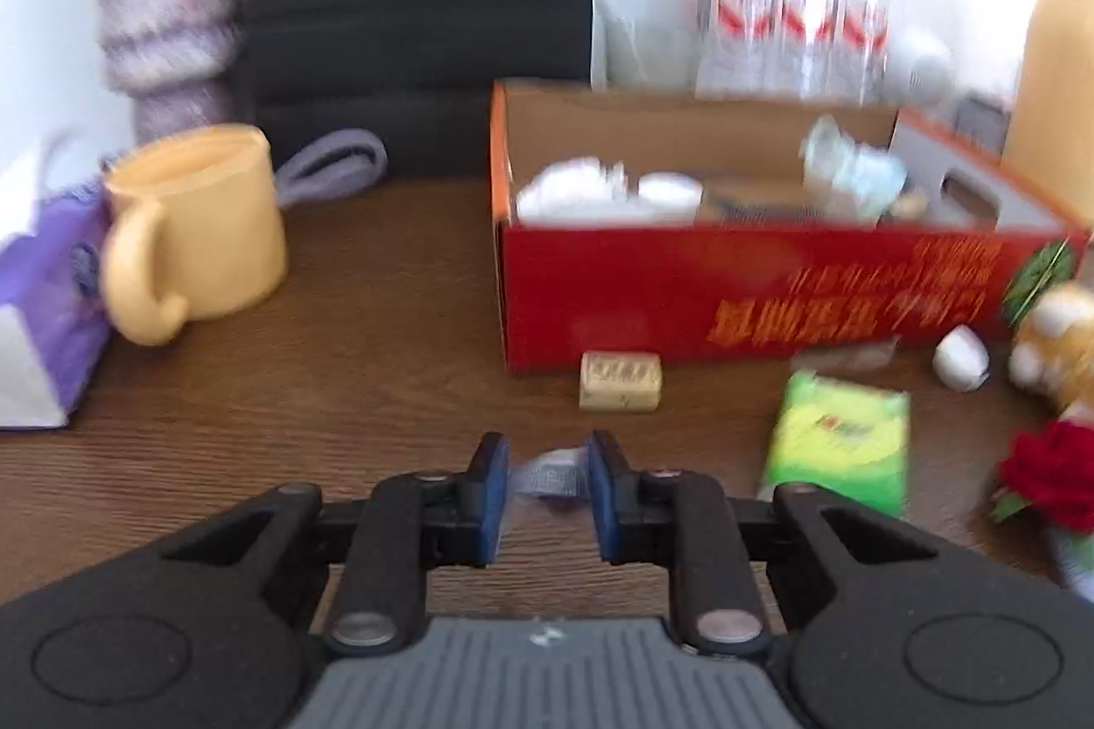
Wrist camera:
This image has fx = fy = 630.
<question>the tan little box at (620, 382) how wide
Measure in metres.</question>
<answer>roughly 0.033 metres</answer>
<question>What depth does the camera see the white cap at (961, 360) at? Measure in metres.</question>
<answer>0.252 metres from the camera.</answer>
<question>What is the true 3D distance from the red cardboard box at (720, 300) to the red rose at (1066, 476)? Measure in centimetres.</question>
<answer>approx 16.2 centimetres</answer>
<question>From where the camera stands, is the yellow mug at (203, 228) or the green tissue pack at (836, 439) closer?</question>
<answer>Looks like the green tissue pack.</answer>
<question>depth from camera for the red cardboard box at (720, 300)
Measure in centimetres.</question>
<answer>Roughly 25.1 centimetres.</answer>
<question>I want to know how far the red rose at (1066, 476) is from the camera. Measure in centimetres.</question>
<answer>The camera is 16.3 centimetres from the red rose at (1066, 476).</answer>
